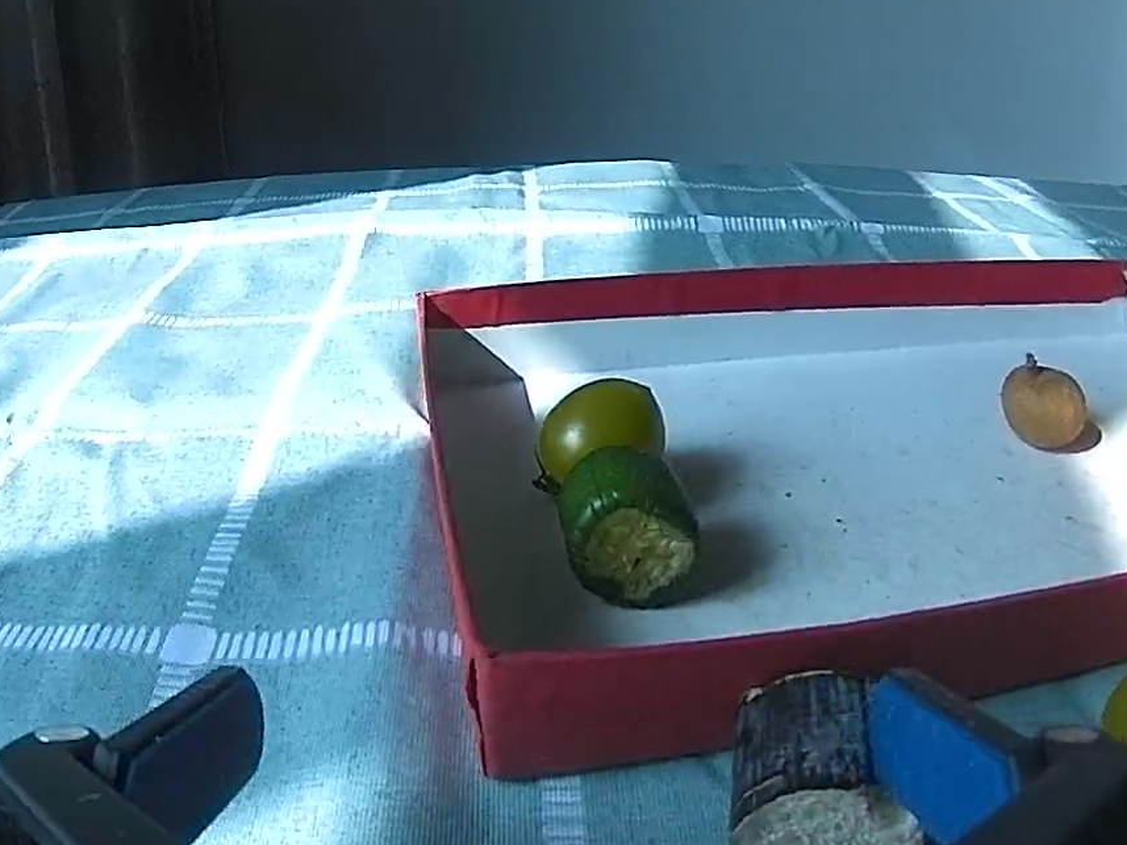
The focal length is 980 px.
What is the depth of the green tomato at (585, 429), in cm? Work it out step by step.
True size ≈ 3.4 cm
Edges: (536, 443), (658, 409)
Size in the image = √((658 − 536)² + (443 − 409)²) = 127 px
Distance from the camera = focal length × true size ÷ size in the image = 980 × 3.4 ÷ 127 = 26.2 cm
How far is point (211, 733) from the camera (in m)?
0.117
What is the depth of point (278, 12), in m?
1.170
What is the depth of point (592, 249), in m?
0.477
